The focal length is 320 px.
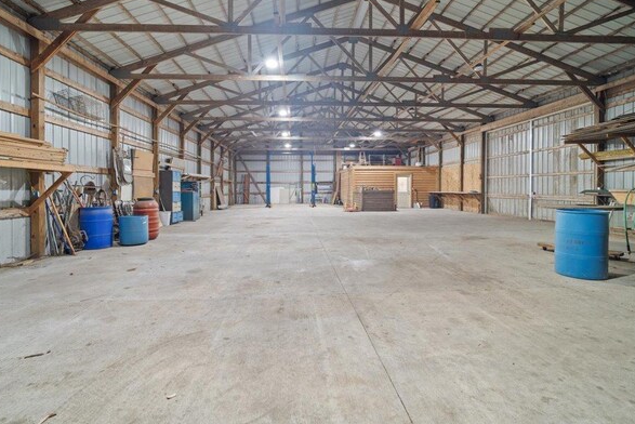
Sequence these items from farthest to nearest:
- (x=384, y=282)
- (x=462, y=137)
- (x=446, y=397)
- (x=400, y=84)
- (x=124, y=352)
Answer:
(x=462, y=137), (x=400, y=84), (x=384, y=282), (x=124, y=352), (x=446, y=397)

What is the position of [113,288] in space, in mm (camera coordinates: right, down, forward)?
(-2753, 1022, 4244)

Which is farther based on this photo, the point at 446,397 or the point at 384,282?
the point at 384,282

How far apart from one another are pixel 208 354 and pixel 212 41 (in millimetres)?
9299

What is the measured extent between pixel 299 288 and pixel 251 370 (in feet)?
6.48

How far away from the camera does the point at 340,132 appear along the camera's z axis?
23.9 meters

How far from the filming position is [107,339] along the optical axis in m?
2.78

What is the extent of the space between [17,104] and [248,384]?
7.14 meters

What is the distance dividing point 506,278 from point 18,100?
9.07 m

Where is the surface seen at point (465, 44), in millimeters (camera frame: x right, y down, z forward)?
(4973, -5623, 10562)

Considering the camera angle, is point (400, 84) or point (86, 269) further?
point (400, 84)

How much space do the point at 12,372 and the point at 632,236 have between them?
12.3 m

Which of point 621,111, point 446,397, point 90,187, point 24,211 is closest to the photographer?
point 446,397

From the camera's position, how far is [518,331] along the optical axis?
2.96 metres

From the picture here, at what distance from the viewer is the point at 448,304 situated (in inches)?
144

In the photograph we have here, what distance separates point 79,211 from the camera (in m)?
7.06

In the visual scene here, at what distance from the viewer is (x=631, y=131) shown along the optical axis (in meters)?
7.39

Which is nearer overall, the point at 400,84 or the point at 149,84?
the point at 149,84

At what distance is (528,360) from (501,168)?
51.6 feet

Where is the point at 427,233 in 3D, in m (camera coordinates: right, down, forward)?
(3.31, 0.63, 9.57)

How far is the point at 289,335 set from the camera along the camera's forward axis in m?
2.85

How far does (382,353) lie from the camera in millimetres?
2549

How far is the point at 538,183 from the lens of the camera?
1337 cm
